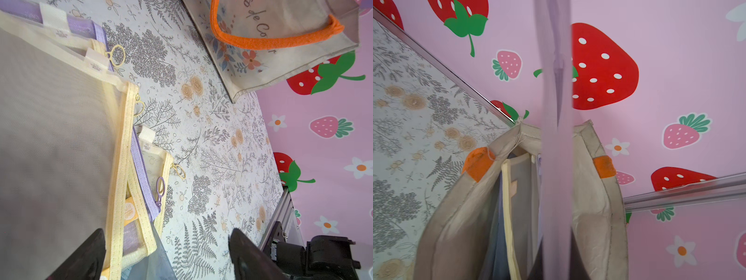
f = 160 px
**Question:** Is the top cream pouch at (35, 121) found on the right side of the jaws from the camera's view?
A) No
B) Yes
**Answer:** A

**Question:** After going 1 in forward, am I still short of the top cream pouch at (35, 121)?
A) No
B) Yes
**Answer:** B

